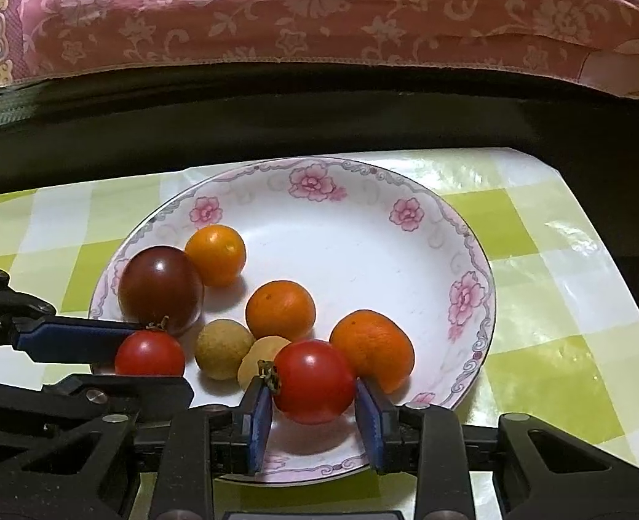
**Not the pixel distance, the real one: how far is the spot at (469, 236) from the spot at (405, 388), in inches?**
Approximately 3.0 inches.

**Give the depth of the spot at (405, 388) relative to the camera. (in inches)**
Approximately 6.9 inches.

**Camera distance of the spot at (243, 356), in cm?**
Approximately 18.1 centimetres.

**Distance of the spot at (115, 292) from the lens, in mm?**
Approximately 205 millimetres.

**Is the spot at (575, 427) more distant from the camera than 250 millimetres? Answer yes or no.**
No.

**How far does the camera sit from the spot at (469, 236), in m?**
Approximately 0.202 metres.

